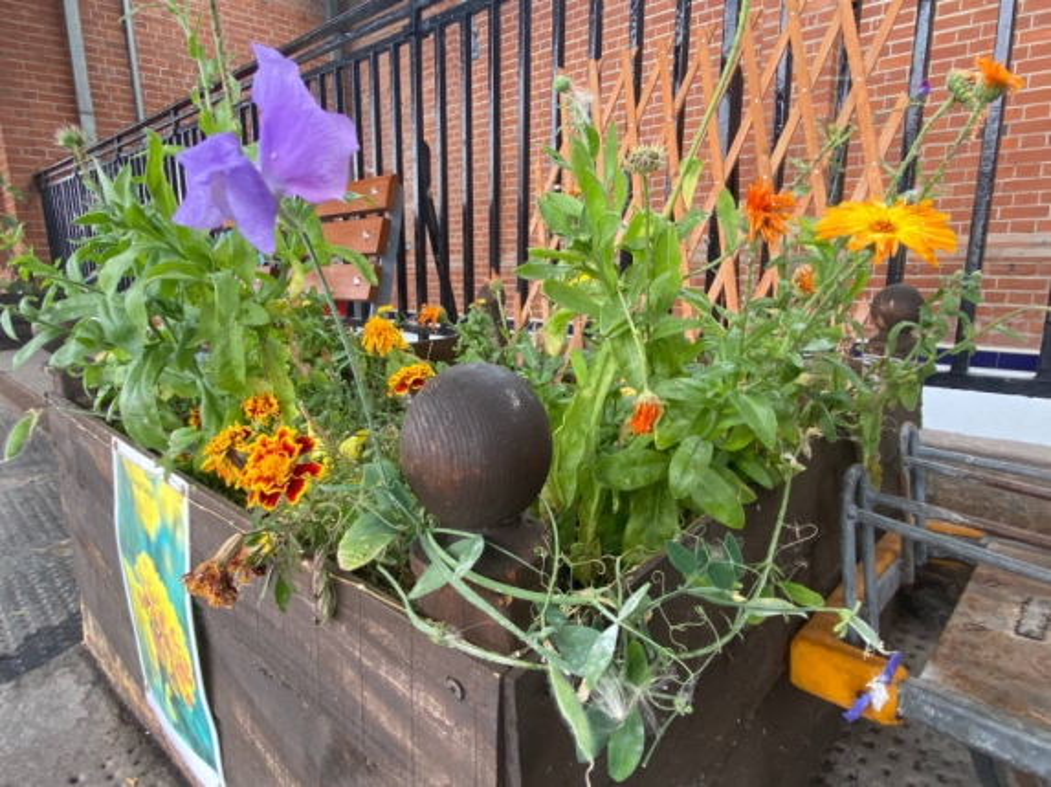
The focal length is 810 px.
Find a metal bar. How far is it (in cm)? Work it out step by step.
Location: (466, 164)
Edges: (466, 21), (466, 307)
Size in pixels = 307 - 21 = 286 px
Actual size ≈ 63.4 cm
Depth = focal length × actual size / size in pixels = 810 × 63.4 / 286 = 179.6 cm
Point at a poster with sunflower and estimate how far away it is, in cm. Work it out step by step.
Location: (162, 606)
Edges: (132, 448), (202, 782)
Size in pixels = √((202 - 132)² + (782 - 448)²) = 341 px
Actual size ≈ 33.1 cm
Depth = focal length × actual size / size in pixels = 810 × 33.1 / 341 = 78.6 cm
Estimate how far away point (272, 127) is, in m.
0.419
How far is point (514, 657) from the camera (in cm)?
42.0
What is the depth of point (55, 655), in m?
1.076
